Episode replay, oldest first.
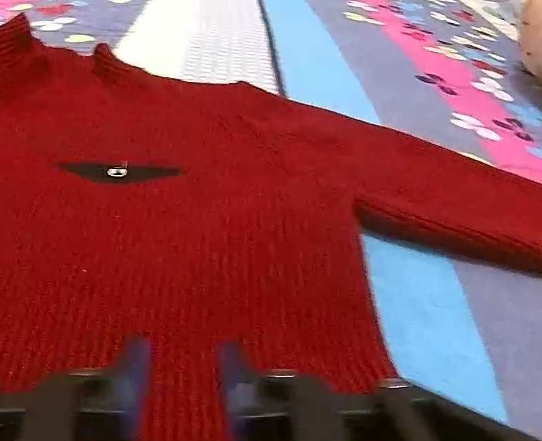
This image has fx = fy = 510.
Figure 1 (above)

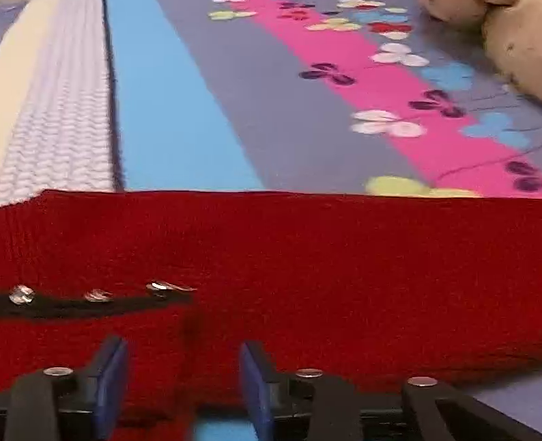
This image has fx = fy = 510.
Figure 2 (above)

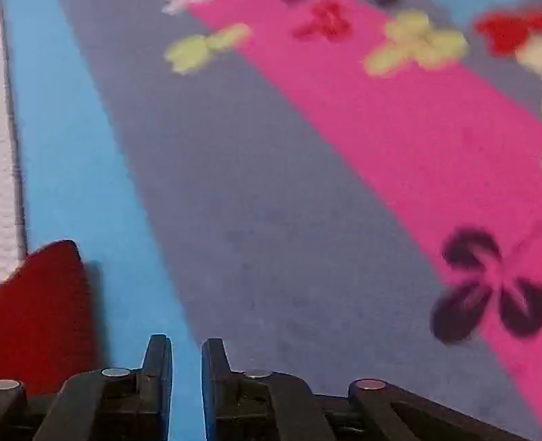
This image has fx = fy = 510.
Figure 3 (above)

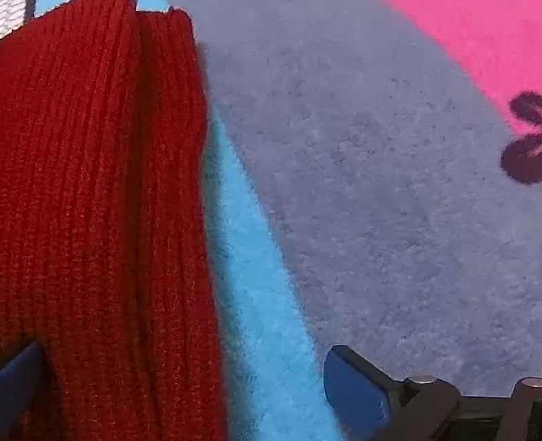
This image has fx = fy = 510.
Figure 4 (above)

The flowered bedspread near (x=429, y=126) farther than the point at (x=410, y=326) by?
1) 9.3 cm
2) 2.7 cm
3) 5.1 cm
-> 3
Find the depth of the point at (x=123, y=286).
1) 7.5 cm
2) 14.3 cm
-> 2
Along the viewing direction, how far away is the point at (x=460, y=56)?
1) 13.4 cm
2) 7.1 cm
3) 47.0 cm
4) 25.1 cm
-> 4
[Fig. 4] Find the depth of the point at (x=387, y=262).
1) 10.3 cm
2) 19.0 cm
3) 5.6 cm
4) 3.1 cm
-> 2
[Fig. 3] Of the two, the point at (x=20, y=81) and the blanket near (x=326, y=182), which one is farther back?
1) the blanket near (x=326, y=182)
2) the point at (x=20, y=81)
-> 2
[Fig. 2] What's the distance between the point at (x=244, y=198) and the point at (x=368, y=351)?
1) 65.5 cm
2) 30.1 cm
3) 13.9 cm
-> 3
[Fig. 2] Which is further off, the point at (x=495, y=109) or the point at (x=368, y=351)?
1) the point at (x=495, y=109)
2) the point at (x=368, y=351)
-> 1
